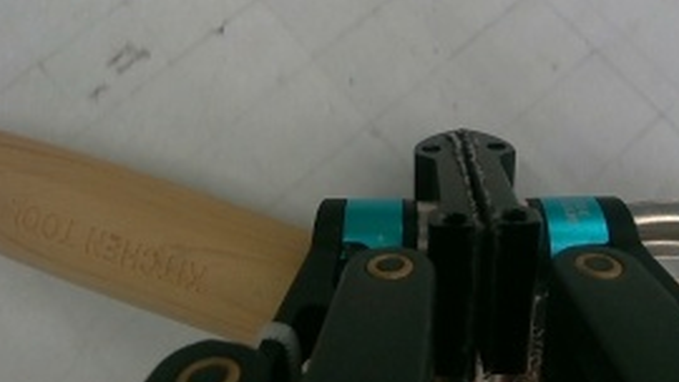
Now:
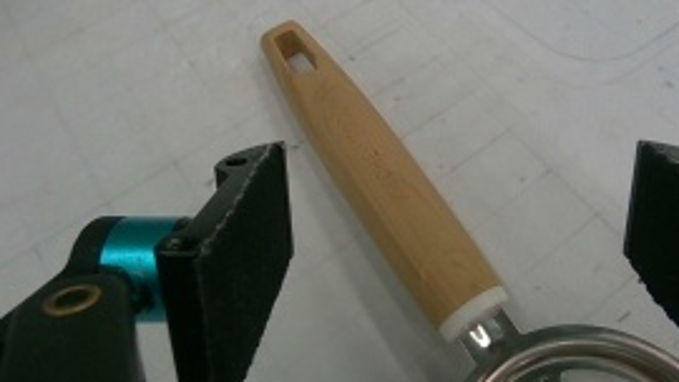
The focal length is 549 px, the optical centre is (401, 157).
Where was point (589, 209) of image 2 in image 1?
[651, 108]
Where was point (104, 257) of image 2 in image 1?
on the gripper
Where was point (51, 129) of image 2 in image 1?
out of view
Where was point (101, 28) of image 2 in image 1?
out of view
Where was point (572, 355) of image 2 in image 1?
hidden
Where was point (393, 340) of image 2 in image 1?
hidden
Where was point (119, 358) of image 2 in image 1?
on the gripper
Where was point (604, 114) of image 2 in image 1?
out of view
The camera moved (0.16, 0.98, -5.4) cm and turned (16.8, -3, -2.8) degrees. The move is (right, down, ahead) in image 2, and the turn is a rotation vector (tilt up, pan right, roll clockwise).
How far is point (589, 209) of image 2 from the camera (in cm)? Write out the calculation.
Match in image 1: (651, 108)
Lens distortion: small
With the camera's turn undone = (651, 108) rotated by (-16.8, 3, 2.8) degrees = (691, 285)
Shift in x = 691 - 589 = 102 px
Pixels from centre = 691 - 401 = 290 px
Depth = (focal length * move right - pixels from centre * move ahead) / shift = (549 * 0.16 - 290 * (-5.4)) / 102 = (87.84 - (-1566)) / 102 = 1653.84 / 102 = 16.2 cm
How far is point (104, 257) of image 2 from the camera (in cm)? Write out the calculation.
Match in image 1: it moves with the camera, so can't triangulate
Estimated depth ≈ 7.5 cm
